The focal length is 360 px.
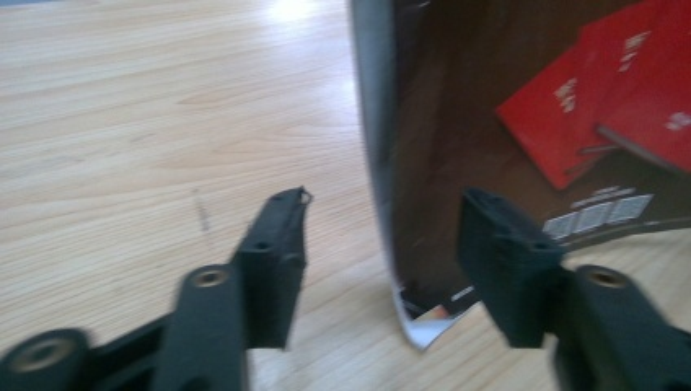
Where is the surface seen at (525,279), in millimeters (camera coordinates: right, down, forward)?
(36, 17, 71)

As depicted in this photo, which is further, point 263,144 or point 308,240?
point 263,144

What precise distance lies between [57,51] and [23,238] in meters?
0.174

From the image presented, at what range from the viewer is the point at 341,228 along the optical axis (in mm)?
191

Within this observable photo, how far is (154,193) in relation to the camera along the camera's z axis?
193 millimetres

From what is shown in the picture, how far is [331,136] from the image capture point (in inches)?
9.31

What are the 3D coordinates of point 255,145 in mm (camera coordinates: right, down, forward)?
(-57, -32, 223)

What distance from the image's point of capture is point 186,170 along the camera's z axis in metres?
0.205

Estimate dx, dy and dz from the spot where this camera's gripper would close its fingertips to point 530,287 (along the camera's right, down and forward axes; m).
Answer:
(0.028, 0.011, -0.042)

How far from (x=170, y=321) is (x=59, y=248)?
15.3 centimetres

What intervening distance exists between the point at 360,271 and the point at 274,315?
0.337ft

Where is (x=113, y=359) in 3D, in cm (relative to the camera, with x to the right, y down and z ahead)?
(-4.1, 2.9, 6.2)

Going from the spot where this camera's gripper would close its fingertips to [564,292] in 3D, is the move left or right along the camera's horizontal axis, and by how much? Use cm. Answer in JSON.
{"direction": "right", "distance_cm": 3.3}

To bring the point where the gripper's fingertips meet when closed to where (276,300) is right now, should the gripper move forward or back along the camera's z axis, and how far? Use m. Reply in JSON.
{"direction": "back", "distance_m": 0.037}

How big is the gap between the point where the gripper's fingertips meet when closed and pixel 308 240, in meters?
0.078

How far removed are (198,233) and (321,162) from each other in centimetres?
8.3

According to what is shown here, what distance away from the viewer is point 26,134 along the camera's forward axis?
0.211 meters

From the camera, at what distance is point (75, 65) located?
256 mm

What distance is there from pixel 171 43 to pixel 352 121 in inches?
6.65

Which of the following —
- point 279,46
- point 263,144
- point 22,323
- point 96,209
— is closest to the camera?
point 22,323

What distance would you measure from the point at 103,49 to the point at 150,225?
183 mm

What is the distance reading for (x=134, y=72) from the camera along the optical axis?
25.8 cm

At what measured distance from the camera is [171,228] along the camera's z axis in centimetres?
18.0

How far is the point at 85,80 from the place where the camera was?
247 mm

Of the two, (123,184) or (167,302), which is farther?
(123,184)

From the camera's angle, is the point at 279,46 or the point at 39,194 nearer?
the point at 39,194

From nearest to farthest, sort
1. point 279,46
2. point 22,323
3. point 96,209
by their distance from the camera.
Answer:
point 22,323, point 96,209, point 279,46
